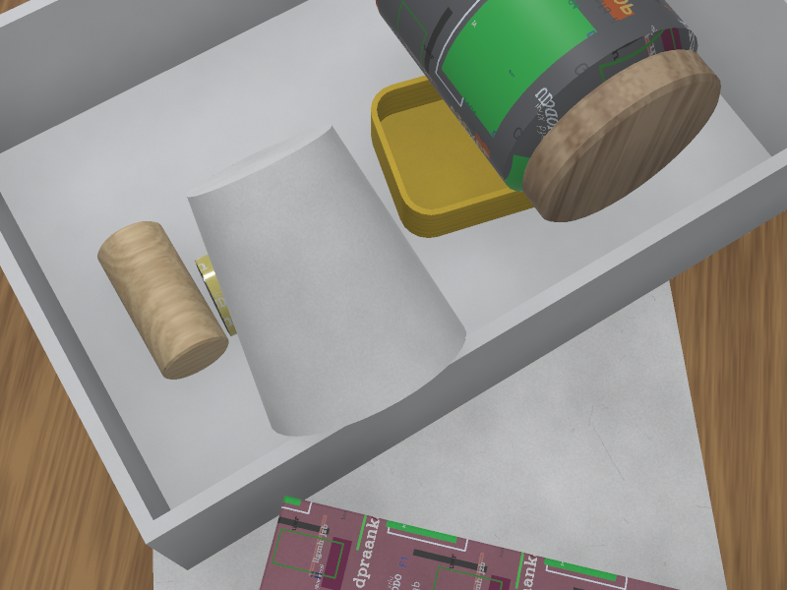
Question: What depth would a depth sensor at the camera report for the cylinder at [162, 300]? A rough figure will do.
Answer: 40 centimetres.

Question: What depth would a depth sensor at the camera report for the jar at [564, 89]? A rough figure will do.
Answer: 35 centimetres.

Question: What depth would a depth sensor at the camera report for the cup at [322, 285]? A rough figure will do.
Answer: 32 centimetres.

